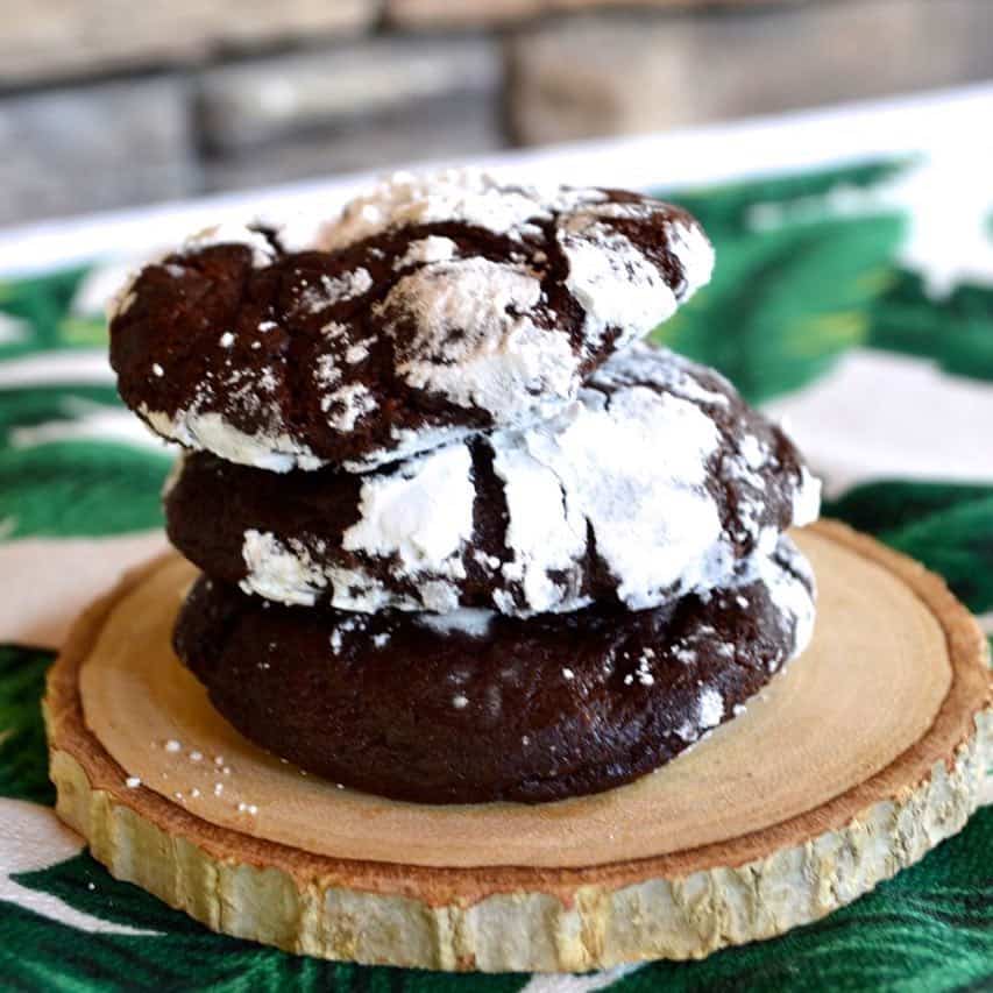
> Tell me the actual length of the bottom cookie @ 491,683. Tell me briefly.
Approximately 7.1 centimetres.
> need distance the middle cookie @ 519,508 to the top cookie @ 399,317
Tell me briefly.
My estimate is 2.6 centimetres.
